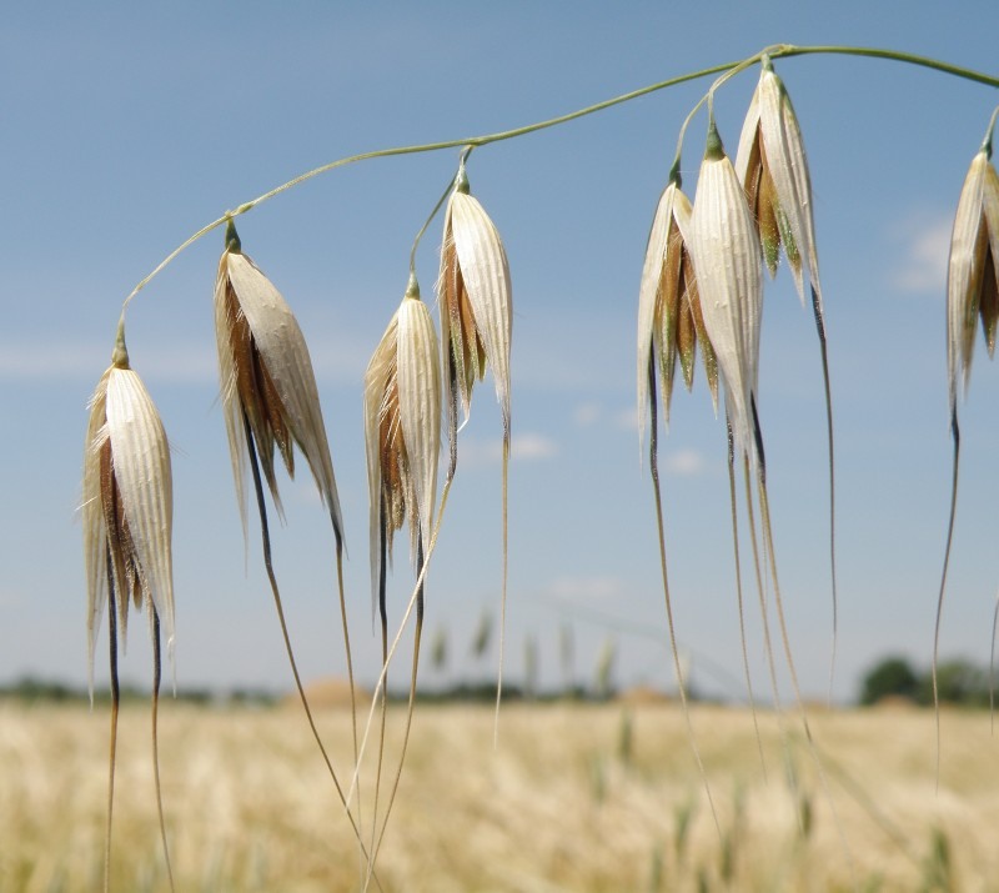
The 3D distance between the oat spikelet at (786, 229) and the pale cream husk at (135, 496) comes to 5.4 centimeters.
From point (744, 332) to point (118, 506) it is 5.0 centimeters.
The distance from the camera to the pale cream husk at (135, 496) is 12.2 centimeters.
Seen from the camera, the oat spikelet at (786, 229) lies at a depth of 12.6 centimeters.
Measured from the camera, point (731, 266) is 12.0 centimeters away.
